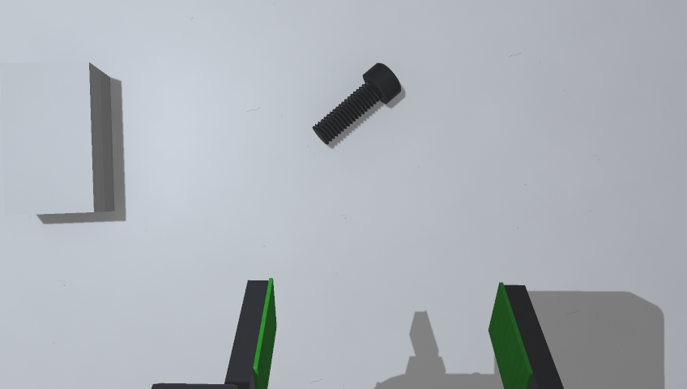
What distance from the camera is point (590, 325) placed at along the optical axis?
38.9 centimetres

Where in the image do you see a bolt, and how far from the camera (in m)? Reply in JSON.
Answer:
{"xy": [360, 101], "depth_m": 0.355}

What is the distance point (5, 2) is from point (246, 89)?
0.527 feet

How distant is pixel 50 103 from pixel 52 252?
0.321 feet

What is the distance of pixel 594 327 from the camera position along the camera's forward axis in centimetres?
39.0

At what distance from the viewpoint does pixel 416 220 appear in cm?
37.7

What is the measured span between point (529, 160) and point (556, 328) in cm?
11.9

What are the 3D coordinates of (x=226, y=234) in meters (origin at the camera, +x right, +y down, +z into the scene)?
(-0.077, 0.026, 0.363)

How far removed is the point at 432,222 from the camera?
37.8 centimetres

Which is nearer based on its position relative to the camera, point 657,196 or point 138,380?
point 138,380

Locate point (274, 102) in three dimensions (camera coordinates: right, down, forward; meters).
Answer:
(-0.046, -0.061, 0.368)

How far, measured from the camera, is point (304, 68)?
1.214 feet

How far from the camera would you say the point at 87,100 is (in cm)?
31.7

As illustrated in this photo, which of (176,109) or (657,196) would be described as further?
(657,196)

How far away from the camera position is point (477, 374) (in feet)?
1.247

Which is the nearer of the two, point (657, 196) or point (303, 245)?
point (303, 245)

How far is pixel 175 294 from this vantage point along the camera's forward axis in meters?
0.359

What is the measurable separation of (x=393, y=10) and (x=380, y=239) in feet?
0.514
